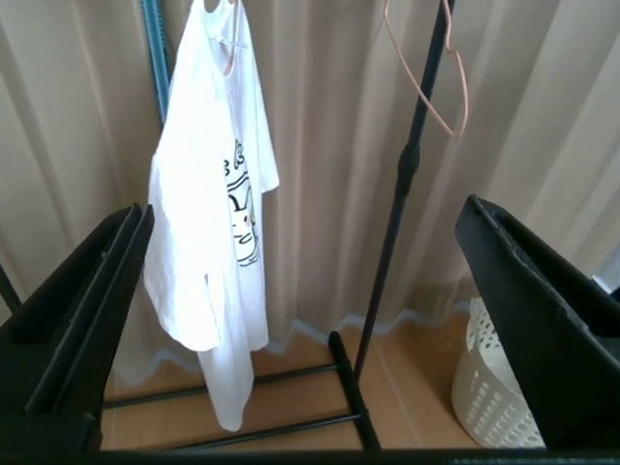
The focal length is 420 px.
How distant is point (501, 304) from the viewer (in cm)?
17.0

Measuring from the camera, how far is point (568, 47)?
0.915 meters

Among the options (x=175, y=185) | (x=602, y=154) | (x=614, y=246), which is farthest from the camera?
(x=614, y=246)

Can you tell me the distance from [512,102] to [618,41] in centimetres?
23.5

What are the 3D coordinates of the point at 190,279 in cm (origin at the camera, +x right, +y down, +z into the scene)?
(-13.7, 5.3, 47.4)

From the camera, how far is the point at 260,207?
0.910m

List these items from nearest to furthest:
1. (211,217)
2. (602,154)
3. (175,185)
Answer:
(175,185) → (211,217) → (602,154)

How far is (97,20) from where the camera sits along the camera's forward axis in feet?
2.179

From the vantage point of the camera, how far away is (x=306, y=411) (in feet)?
4.029

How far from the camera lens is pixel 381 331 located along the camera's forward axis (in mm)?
1463

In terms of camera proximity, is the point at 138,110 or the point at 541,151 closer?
the point at 138,110

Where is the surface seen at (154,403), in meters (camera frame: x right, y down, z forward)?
(-0.456, 0.502, 1.201)

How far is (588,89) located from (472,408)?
2.676ft

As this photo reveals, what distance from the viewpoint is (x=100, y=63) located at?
2.333 ft

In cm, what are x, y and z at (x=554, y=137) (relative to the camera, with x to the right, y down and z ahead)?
(59.7, -23.4, 108.7)

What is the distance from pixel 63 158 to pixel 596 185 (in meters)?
1.365

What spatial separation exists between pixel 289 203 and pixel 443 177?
38.8cm

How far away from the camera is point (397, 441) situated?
3.903ft

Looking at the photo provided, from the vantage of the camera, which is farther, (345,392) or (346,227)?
(345,392)

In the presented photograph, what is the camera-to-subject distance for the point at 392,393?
1295 mm

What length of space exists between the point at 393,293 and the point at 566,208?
55.9cm

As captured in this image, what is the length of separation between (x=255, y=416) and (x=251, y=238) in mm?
678
